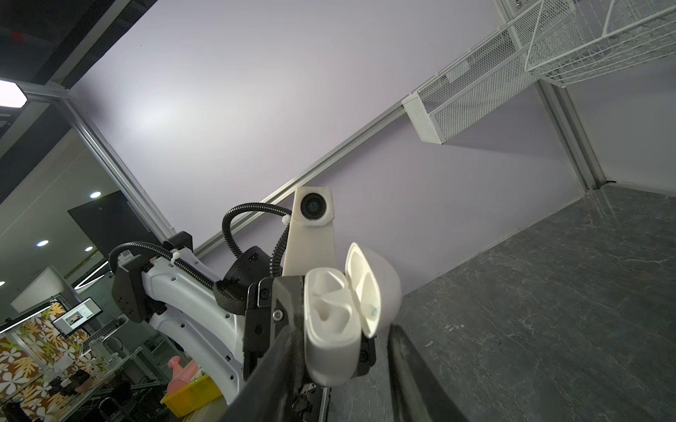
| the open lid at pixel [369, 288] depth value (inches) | 3.7 |
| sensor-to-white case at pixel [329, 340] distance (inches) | 3.4 |
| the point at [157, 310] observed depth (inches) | 13.0 |
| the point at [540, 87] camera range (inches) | 21.1 |
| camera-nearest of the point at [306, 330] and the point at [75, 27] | point at [306, 330] |
